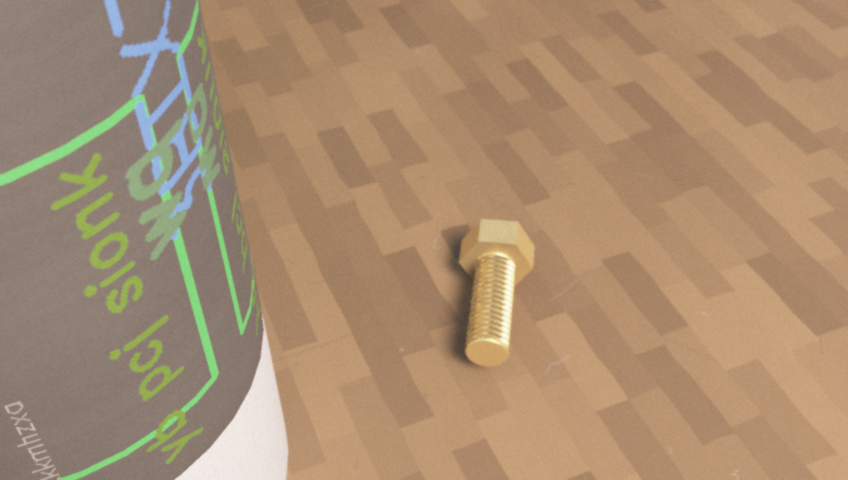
The range offset of the bolt located at <494, 278> beyond the surface at <198, 33> is 95 millimetres.
Looking through the camera, the surface at <476, 378> is about 218 millimetres away.
Of the surface at <13, 328> and the surface at <487, 227>, the one in front from the camera's view is the surface at <13, 328>.
The range from the camera to the surface at <26, 222> is 109 millimetres.
In this image, the depth of the surface at <48, 389> is roughly 126 millimetres.
The picture puts the surface at <35, 24> at a depth of 98 millimetres.
